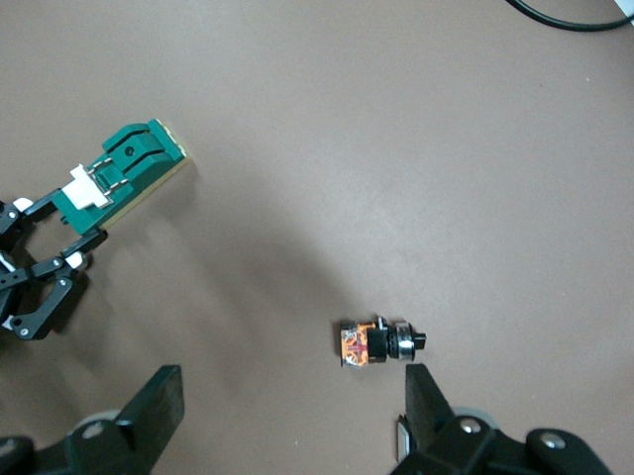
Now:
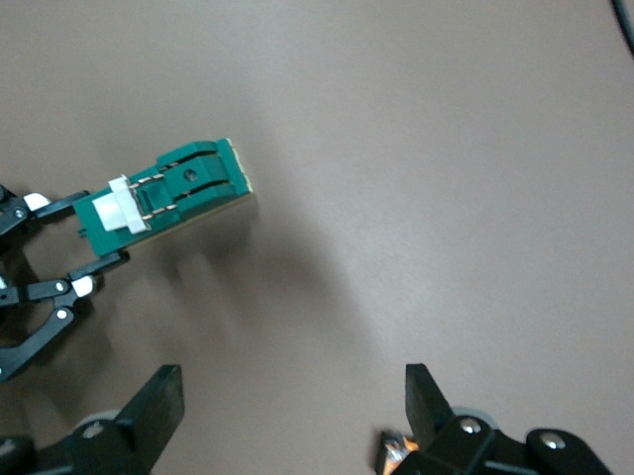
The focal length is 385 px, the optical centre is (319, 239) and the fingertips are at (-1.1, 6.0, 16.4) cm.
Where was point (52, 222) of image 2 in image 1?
[40, 219]
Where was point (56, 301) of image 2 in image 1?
[57, 274]
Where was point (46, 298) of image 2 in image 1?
[48, 274]
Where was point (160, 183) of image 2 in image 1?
[112, 165]
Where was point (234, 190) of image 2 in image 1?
[170, 157]
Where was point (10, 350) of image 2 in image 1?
[30, 314]
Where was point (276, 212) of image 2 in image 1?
[213, 170]
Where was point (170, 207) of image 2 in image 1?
[123, 181]
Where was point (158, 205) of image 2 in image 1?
[113, 181]
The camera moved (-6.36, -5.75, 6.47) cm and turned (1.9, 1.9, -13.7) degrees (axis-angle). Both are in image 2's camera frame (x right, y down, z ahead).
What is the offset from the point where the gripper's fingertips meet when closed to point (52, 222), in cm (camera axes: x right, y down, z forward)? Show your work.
In image 1: (40, 219)
Lens distortion: small
With the camera's turn undone = (40, 219) rotated by (-1.9, -1.9, 13.7) degrees = (33, 163)
Parallax in y = 163 − 222 = -59 px
Pixels from centre = 163 − 239 = -76 px
Depth = (focal length × move down − pixels from centre × move ahead) ÷ parallax = (385 × (-5.75) − (-76) × 6.47) ÷ (-59) = (-2213.75 − (-491.72)) ÷ (-59) = -1722.03 ÷ (-59) = 29.2 cm
Right of the camera ≈ -20.6 cm
Down from the camera ≈ -1.3 cm
Offset = (right, down, depth) − fingertips = (-20.6, -1.3, 29.2) − (-1.1, 6.0, 16.4) = (-19.5, -7.3, 12.8) cm
Between the fingers? no
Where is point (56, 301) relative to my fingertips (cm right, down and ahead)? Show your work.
In image 1: (57, 274)
Lens distortion: small
With the camera's turn undone = (57, 274) rotated by (-1.9, -1.9, 13.7) degrees = (35, 222)
Parallax in y = 222 − 301 = -79 px
Pixels from centre = 222 − 239 = -17 px
Depth = (focal length × move down − pixels from centre × move ahead) ÷ parallax = (385 × (-5.75) − (-17) × 6.47) ÷ (-79) = (-2213.75 − (-109.99)) ÷ (-79) = -2103.76 ÷ (-79) = 26.6 cm
Right of the camera ≈ -18.4 cm
Down from the camera ≈ 4.4 cm
Offset = (right, down, depth) − fingertips = (-18.4, 4.4, 26.6) − (-1.1, 6.0, 16.4) = (-17.3, -1.6, 10.2) cm
Between the fingers? no
